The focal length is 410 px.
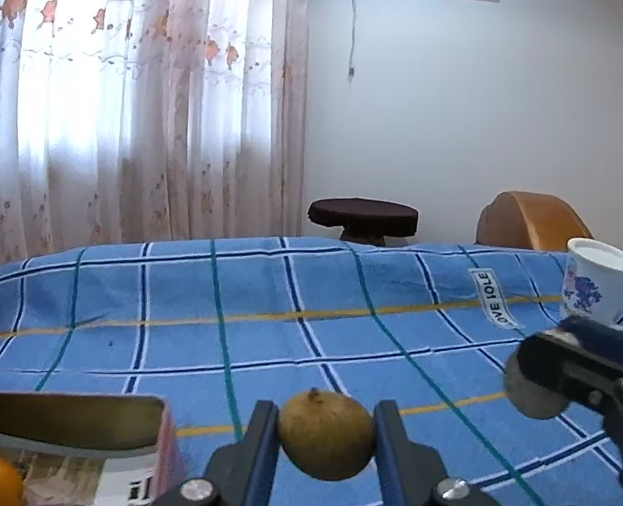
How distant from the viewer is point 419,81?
91.77 inches

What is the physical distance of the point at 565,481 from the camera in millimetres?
185

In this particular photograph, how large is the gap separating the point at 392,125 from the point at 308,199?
2.436 ft

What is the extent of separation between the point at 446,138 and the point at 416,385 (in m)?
2.35

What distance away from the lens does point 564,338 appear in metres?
0.13

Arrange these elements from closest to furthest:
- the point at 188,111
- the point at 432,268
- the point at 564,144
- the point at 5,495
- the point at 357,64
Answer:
the point at 5,495 → the point at 432,268 → the point at 188,111 → the point at 564,144 → the point at 357,64

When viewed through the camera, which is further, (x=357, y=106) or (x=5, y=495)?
(x=357, y=106)

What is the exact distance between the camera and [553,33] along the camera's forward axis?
1.96m

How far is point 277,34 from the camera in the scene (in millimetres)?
2048

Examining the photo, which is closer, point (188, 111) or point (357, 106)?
point (188, 111)

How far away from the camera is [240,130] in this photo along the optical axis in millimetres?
1974

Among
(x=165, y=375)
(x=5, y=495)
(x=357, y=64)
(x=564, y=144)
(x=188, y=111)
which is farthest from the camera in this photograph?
(x=357, y=64)

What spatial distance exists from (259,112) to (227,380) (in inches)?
77.78

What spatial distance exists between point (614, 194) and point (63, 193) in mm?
2873

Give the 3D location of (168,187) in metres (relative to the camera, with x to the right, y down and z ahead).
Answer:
(-0.535, -0.258, 1.455)

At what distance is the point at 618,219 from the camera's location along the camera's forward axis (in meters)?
2.09

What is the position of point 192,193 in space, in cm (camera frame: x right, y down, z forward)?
(-48.5, -25.2, 160.0)

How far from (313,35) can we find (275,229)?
134.6 centimetres

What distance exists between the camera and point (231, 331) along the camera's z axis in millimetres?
365

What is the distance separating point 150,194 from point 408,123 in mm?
1702

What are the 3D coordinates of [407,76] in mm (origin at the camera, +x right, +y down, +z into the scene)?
(585, -1132, 2350)

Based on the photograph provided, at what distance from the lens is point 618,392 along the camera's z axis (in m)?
0.09

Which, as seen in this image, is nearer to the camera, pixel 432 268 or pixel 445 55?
pixel 432 268
